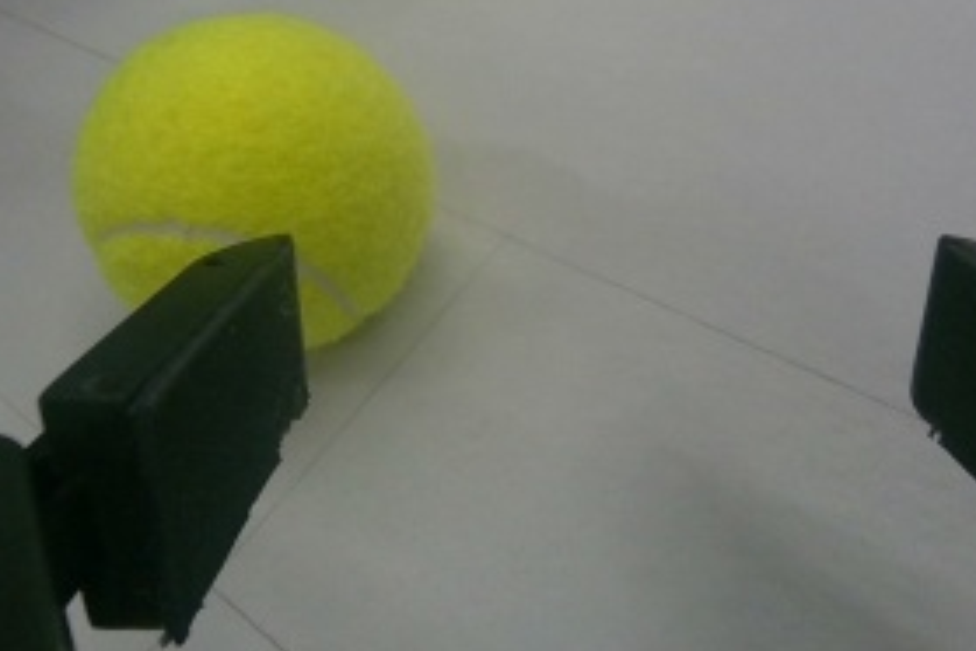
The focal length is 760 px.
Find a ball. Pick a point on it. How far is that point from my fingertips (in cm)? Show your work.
Where the fingertips would meet: pixel (597, 281), depth ≈ 11.2 cm
Ball: pixel (257, 176), depth ≈ 12.4 cm
Ahead = object depth - fingertip depth = 12.4 - 11.2 = 1.2 cm
Right of the fingertips ≈ -5.5 cm
Down from the fingertips ≈ -1.6 cm
Distance = √(ahead² + right² + down²) = √(1.2² + (-5.5)² + (-1.6)²) = 5.9 cm
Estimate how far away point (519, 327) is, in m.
0.163
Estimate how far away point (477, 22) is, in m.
0.239
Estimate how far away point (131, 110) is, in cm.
12.6
